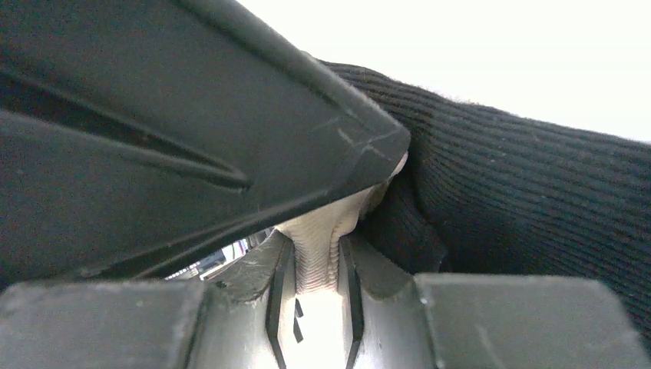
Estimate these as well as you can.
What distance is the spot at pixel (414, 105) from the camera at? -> 0.097 m.
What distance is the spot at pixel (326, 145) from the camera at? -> 0.068 m.
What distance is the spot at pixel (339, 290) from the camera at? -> 0.124 m.
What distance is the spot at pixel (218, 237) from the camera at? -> 0.065 m.
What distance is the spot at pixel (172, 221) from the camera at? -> 0.060 m.
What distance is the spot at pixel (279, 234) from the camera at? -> 0.119 m.
